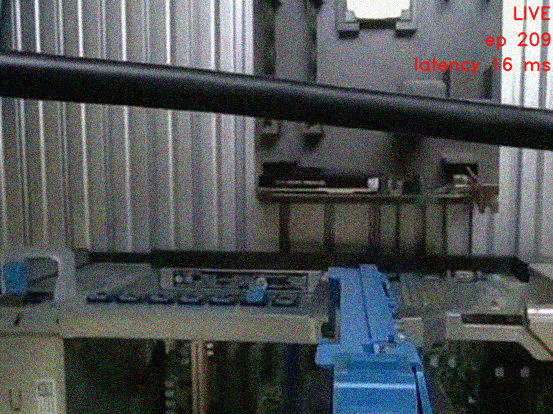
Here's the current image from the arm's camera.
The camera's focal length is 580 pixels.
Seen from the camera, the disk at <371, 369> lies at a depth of 122 mm.
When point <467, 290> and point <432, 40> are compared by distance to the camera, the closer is point <467, 290>.
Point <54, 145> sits 537 mm from the camera.
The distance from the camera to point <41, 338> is 370 mm.
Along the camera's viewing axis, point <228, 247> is 518 mm out.
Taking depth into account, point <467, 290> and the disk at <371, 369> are 303 mm apart.
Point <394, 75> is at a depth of 481 mm.
